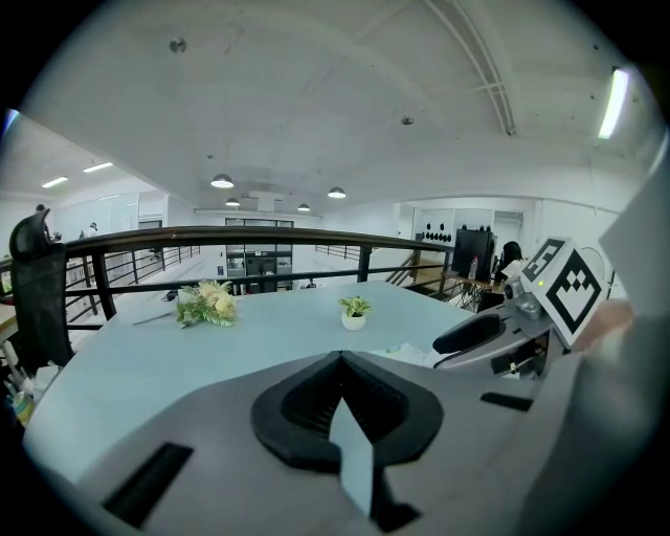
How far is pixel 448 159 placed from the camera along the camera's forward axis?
2579 mm

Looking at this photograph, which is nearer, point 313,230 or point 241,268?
point 313,230

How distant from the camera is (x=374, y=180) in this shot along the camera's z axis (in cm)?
431.5

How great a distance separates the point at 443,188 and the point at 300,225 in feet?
18.37

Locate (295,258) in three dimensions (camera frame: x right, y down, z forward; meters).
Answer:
(-2.087, -0.590, 7.729)

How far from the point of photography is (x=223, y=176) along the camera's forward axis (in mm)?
2674

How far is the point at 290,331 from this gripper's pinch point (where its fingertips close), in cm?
29.2

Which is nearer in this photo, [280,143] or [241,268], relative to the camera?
[280,143]

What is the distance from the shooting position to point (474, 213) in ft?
11.87

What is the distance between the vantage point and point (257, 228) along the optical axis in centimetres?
60.9

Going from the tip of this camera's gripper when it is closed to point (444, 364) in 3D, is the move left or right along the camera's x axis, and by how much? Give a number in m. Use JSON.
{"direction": "right", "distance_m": 0.105}

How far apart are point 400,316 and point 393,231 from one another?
14.752 feet

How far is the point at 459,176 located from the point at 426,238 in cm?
277.4

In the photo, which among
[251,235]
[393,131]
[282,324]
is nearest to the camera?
[282,324]

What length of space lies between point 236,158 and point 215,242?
4695mm

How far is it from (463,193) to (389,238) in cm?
291.7

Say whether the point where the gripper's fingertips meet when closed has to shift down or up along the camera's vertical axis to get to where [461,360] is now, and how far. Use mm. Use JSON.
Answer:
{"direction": "down", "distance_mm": 38}

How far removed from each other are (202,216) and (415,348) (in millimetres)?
7213

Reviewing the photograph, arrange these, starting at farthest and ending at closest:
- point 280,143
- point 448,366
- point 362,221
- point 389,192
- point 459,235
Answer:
point 362,221 > point 389,192 > point 280,143 > point 459,235 > point 448,366

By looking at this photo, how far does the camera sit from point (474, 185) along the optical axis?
227.7 centimetres

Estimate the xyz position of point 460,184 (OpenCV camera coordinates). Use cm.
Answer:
(248.9, -173.4, 250.6)

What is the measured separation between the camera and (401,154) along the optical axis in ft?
10.77

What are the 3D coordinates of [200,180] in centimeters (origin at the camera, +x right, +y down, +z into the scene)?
(-458.7, -299.7, 387.9)

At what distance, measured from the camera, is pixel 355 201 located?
5.15m

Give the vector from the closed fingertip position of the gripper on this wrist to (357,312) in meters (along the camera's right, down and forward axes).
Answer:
(0.041, 0.051, 0.266)

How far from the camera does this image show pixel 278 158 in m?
3.74

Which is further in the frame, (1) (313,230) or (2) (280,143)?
(2) (280,143)
